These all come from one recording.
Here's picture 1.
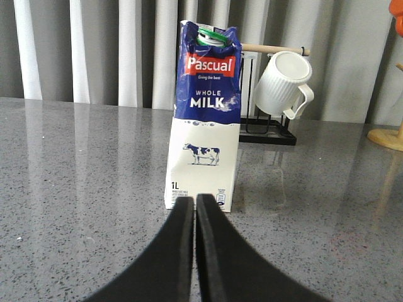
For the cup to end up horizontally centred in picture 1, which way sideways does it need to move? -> left
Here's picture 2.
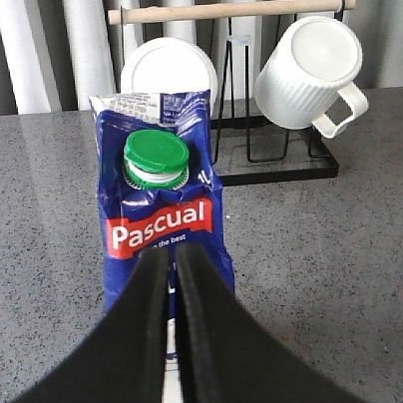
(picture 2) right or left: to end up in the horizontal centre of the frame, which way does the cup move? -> left
